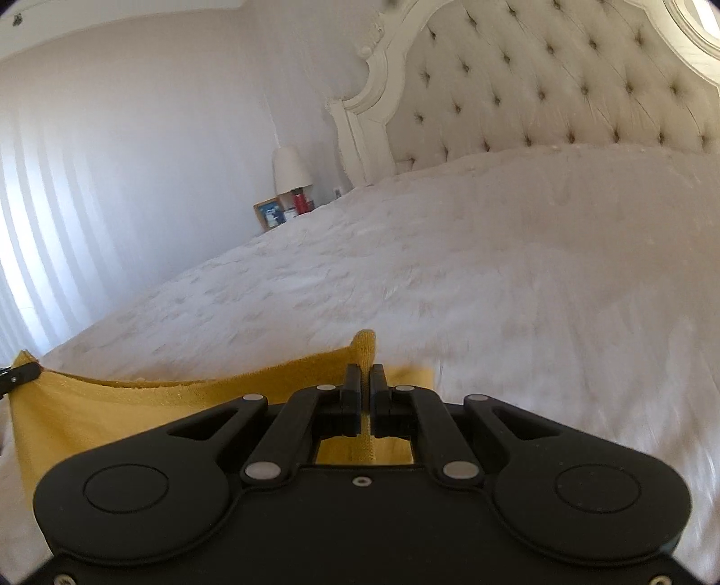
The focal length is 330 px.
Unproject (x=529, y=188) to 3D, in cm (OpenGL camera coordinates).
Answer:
(35.5, 23.7, -63.2)

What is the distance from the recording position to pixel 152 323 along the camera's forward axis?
0.591 m

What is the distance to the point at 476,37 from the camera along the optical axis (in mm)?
755

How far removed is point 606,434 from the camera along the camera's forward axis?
0.170 m

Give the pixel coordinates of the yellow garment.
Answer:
(135,414)

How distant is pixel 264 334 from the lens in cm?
43.8

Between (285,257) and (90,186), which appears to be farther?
(90,186)

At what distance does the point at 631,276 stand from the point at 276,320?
0.480 metres

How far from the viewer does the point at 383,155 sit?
1.223 meters

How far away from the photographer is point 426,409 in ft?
0.278

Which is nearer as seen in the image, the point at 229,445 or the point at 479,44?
the point at 229,445

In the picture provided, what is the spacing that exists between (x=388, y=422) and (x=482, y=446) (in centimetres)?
3.2

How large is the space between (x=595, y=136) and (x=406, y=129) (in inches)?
26.11

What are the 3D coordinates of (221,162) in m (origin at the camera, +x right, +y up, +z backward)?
(-0.692, 0.646, -1.388)

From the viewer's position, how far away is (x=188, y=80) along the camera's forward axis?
3.857 feet

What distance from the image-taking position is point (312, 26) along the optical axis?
1.124m

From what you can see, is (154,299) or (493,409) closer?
(493,409)

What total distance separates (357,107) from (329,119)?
0.699ft
